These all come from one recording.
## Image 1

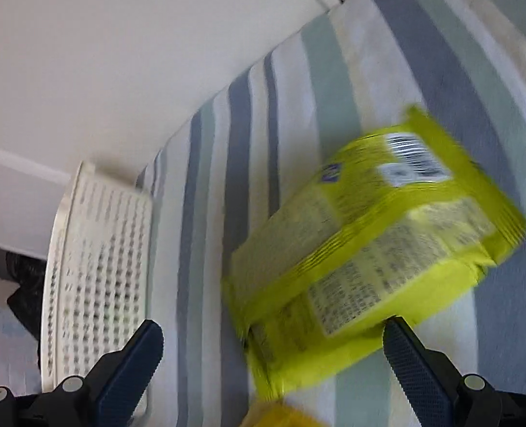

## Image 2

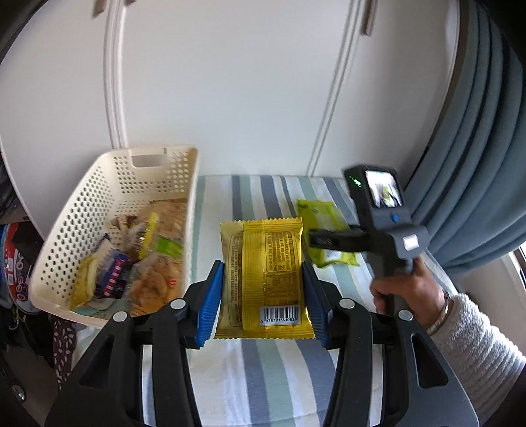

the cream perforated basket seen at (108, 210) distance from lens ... 29.7 cm
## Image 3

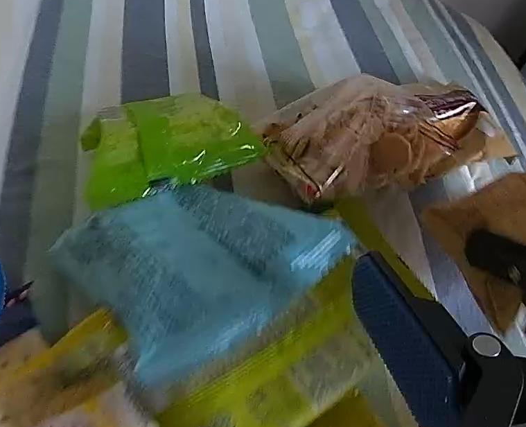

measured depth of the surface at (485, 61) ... 33.6 cm
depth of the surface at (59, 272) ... 18.1 cm
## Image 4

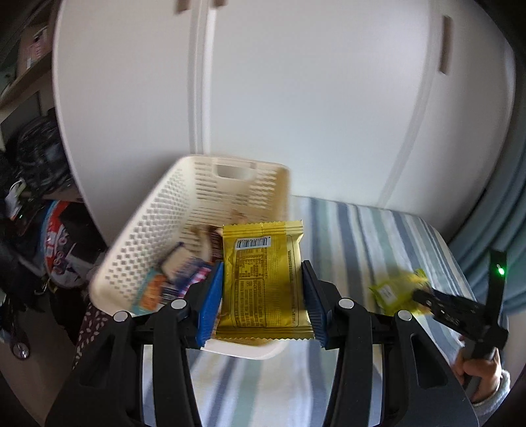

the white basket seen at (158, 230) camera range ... 26.9 cm
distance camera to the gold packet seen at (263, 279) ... 10.5 cm
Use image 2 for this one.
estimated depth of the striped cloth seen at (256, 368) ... 15.7 cm
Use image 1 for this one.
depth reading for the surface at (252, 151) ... 23.2 cm
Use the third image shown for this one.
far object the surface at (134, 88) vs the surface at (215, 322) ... the surface at (134, 88)
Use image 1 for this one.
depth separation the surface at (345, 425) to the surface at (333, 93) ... 7.2 cm
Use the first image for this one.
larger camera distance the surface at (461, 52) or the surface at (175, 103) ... the surface at (175, 103)
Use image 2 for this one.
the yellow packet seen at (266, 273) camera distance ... 10.7 cm
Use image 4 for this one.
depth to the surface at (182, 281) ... 20.8 cm
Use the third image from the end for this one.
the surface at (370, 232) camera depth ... 17.1 cm
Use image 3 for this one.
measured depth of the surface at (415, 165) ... 20.9 cm
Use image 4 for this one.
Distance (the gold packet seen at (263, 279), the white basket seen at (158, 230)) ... 22.3 cm
